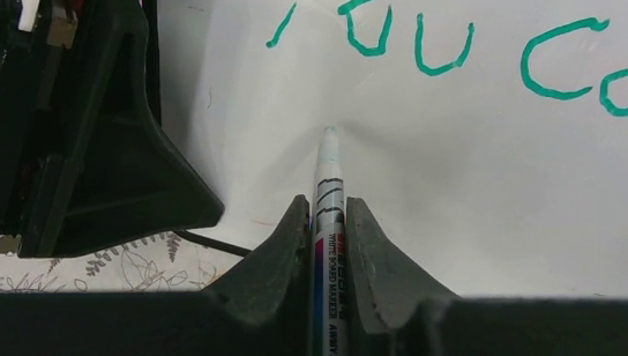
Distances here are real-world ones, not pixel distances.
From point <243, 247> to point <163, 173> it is 66 millimetres.
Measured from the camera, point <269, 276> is 89 millimetres away.
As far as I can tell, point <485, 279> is 233 millimetres from the camera.
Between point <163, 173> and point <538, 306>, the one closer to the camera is point <538, 306>.
